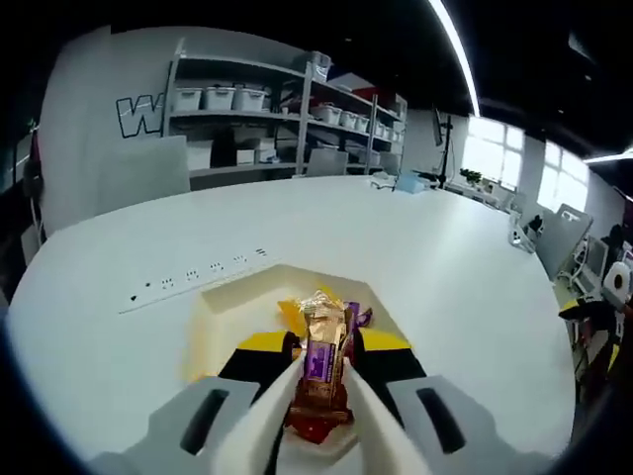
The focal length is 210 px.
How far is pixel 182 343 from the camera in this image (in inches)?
6.36

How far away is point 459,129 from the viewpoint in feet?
12.84

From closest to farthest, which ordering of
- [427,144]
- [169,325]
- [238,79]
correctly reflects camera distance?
[169,325], [238,79], [427,144]

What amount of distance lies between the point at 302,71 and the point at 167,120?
172.0 cm

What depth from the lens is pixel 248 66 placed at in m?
1.42

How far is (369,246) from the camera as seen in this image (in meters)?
0.41

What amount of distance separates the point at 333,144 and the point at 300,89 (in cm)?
123.5

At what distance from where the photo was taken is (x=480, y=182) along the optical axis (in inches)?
104.31

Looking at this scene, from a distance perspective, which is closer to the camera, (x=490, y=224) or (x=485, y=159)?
(x=490, y=224)

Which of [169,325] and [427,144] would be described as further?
[427,144]

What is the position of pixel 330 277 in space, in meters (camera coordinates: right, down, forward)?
(0.012, 0.046, 0.246)

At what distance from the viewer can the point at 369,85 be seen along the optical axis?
10.653 ft

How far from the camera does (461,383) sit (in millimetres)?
139

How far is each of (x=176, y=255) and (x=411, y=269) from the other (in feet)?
1.37

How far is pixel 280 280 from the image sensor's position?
0.25 m

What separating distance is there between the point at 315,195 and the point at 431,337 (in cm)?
64.9

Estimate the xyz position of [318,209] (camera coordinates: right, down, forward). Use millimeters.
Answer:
(-6, -86, 612)
